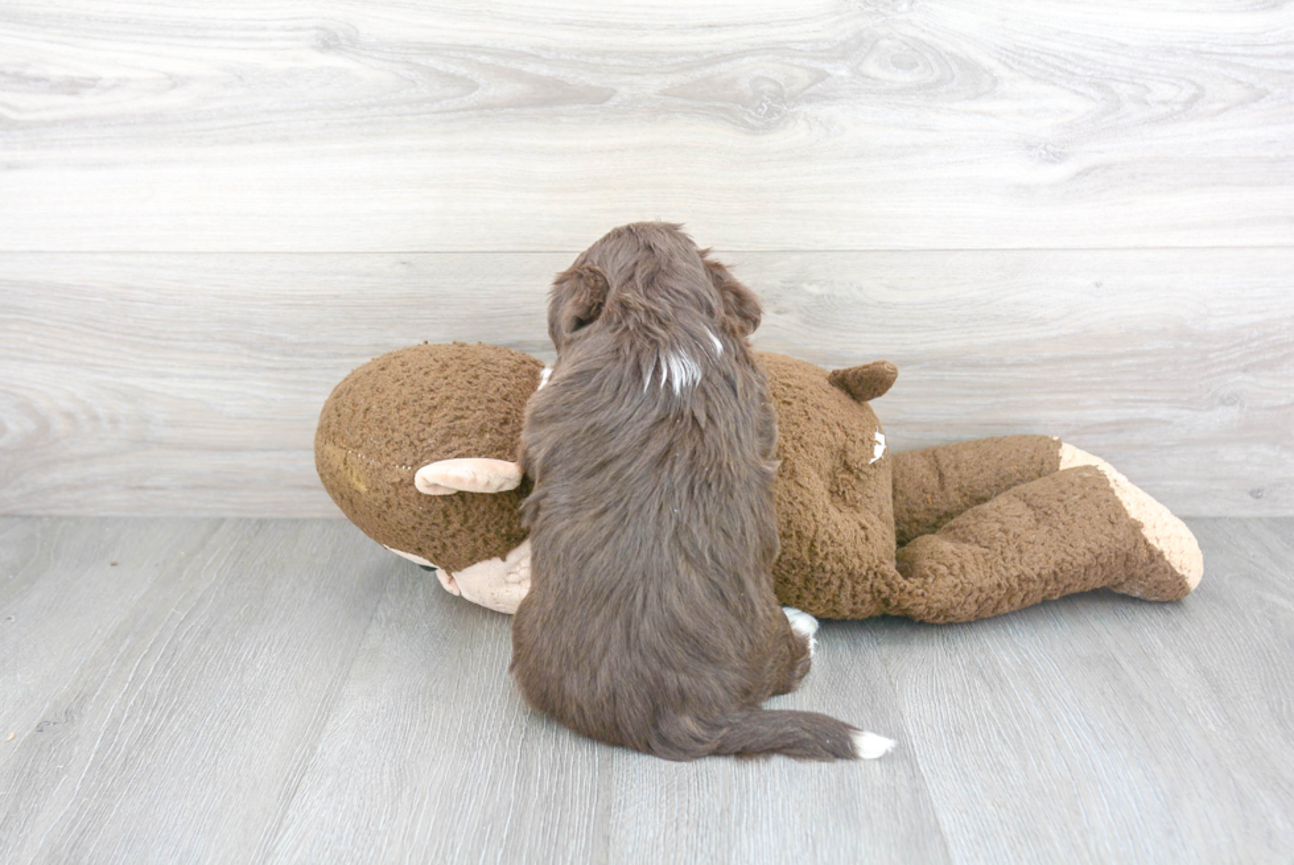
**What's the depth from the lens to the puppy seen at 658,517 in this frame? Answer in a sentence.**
The puppy seen at 658,517 appears at a camera distance of 60.4 centimeters.

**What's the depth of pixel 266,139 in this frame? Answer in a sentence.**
Pixel 266,139 appears at a camera distance of 79.8 centimeters.

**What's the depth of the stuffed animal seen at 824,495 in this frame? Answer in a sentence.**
The stuffed animal seen at 824,495 appears at a camera distance of 70.5 centimeters.

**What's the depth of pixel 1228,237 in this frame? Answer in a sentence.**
Pixel 1228,237 appears at a camera distance of 80.8 centimeters.

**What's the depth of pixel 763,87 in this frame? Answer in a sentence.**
Pixel 763,87 appears at a camera distance of 77.8 centimeters.

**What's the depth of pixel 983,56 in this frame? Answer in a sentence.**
Pixel 983,56 appears at a camera distance of 77.3 centimeters.

